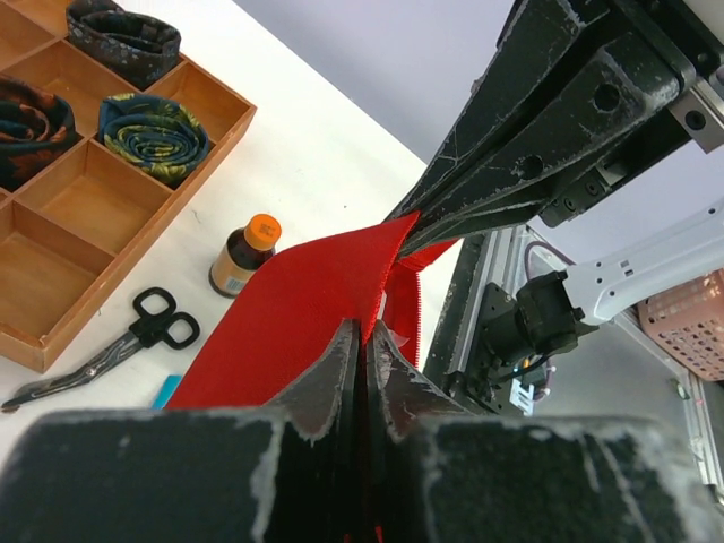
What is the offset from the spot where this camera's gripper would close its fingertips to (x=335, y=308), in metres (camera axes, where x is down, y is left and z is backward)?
(-0.005, 0.010, -0.015)

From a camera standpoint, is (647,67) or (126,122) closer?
(647,67)

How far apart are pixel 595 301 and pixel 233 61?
0.549 meters

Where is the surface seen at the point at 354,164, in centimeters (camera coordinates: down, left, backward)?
(-15.3, 2.1, -63.6)

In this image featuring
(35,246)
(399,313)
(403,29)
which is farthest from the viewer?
(403,29)

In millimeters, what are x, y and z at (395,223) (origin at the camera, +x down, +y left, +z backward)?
(-19, -10, -176)

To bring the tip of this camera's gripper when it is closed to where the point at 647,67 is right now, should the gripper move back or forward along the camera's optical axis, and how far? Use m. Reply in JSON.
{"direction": "back", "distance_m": 0.034}

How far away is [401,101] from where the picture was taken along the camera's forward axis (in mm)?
745

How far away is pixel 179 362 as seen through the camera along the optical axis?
37.7cm

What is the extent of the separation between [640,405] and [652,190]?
1.192 ft

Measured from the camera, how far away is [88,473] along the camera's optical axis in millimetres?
31

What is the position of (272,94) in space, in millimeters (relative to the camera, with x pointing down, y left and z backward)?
(-245, 134, -610)

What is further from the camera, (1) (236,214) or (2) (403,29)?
(2) (403,29)

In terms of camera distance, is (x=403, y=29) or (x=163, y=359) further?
(x=403, y=29)

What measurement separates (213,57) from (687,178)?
72.9cm

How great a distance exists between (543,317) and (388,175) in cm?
30.8

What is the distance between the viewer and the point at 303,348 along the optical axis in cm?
16.6

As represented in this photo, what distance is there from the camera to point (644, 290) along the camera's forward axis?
446 mm

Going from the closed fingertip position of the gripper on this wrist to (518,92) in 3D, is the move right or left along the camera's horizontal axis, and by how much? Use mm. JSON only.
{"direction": "right", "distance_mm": 50}

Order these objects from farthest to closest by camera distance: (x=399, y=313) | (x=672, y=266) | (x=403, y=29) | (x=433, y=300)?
(x=403, y=29) → (x=433, y=300) → (x=672, y=266) → (x=399, y=313)

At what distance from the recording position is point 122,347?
0.357 metres

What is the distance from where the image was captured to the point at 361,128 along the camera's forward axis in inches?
27.06

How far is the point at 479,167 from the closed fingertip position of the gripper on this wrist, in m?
0.071

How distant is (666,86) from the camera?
4.51 inches

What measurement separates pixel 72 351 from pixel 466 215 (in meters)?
0.324

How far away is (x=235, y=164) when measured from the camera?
0.515m

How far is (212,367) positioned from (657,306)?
92.9 cm
